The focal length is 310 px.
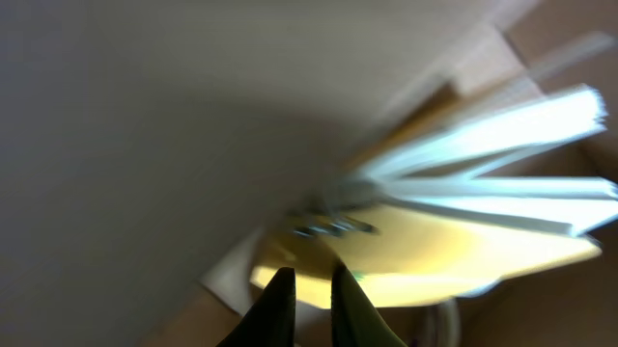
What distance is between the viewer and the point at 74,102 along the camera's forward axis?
13.8 centimetres

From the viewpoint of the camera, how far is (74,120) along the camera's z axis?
0.459ft

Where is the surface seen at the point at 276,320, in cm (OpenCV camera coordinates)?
(-0.7, 3.0, 6.3)

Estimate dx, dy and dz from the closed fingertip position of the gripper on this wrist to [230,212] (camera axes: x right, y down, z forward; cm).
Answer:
(-3.8, -1.5, 5.5)

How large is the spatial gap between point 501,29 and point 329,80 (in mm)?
76

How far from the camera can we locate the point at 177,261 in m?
0.157

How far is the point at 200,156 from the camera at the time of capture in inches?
5.68

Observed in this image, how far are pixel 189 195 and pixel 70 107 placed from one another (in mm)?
65

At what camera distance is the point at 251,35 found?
5.18 inches

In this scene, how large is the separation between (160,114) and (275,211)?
0.068 m

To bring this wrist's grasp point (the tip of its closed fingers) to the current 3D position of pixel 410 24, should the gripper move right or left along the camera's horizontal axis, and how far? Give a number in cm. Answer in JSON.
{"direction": "right", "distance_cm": 4.3}

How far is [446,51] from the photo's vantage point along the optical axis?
134 millimetres

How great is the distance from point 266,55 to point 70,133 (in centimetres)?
9.7

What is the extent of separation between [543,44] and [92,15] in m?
0.192

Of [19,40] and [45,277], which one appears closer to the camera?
[19,40]

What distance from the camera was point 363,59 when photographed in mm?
133

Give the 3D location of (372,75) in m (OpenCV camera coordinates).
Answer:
(0.026, -0.042, 0.135)

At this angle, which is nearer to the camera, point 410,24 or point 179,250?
point 410,24

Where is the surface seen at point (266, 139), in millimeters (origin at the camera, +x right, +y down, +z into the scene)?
(-20, -16, 142)

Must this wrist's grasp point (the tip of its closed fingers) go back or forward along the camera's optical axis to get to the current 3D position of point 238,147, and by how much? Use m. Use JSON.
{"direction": "forward", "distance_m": 0.048}

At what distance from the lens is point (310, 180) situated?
146 millimetres

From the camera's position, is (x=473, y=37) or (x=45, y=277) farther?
(x=45, y=277)

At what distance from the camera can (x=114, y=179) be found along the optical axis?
5.78 inches

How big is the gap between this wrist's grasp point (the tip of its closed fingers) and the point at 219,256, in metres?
0.076

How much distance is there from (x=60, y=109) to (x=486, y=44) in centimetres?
18.9
